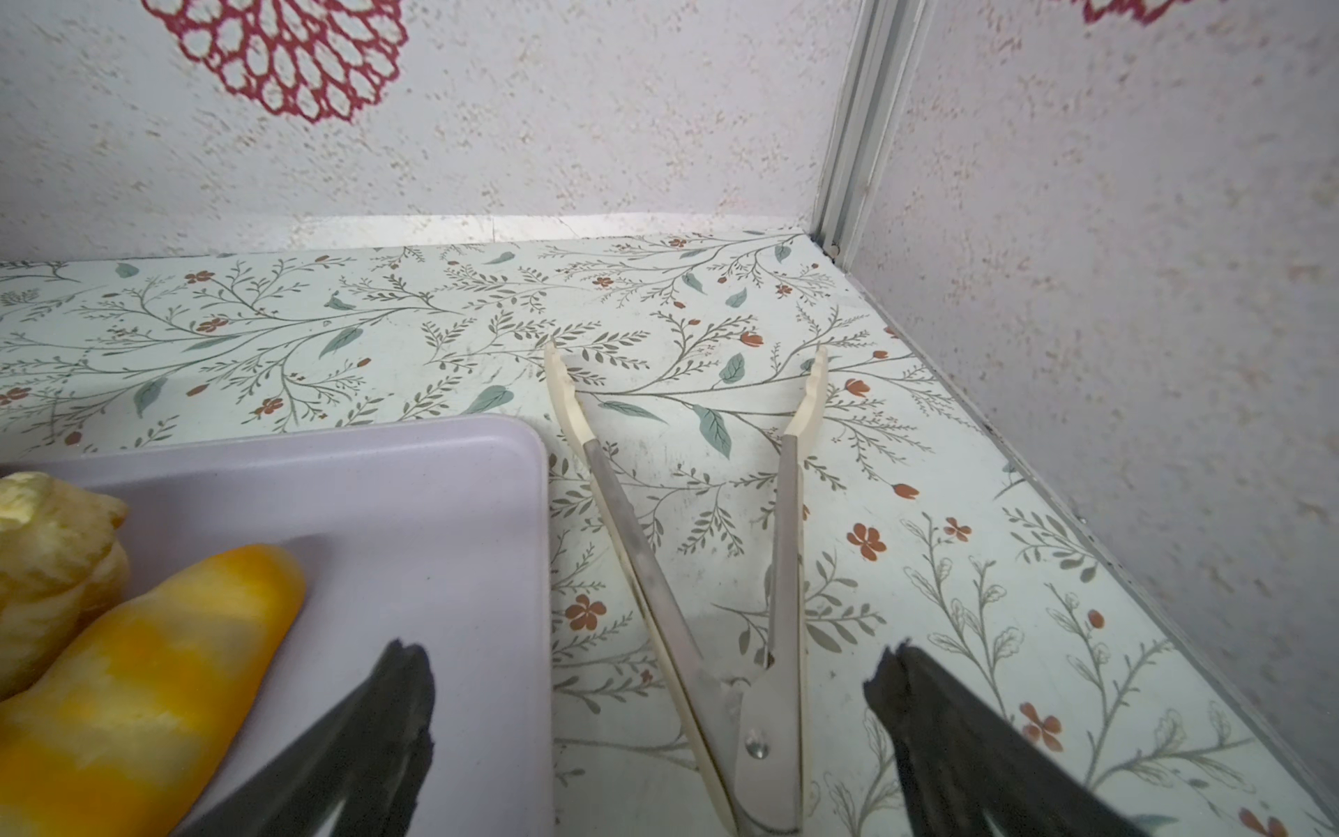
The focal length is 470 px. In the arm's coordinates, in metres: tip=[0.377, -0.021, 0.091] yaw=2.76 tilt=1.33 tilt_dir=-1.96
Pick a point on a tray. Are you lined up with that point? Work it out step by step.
Tray: at (406, 513)
Spot straight below the gripper: (656, 788)
Error right in the picture ≈ -0.112 m
Error up in the picture ≈ 0.093 m
Picture right, in the arm's axes = (cos(yaw), sin(yaw)) = (cos(2.76), sin(2.76)) = (-0.928, 0.372)
Picture up, in the arm's axes = (-sin(yaw), cos(yaw)) = (-0.372, -0.928)
Move = error right × picture right + error up × picture up = -0.112 × (-0.928, 0.372) + 0.093 × (-0.372, -0.928) = (0.069, -0.128) m
Target = tip + move = (0.377, -0.021) + (0.069, -0.128) = (0.446, -0.149) m
Length of the move = √(0.069² + (-0.128)²) = 0.145 m
Lined up (within 0.02 m)? 0.145 ≥ 0.02, so no
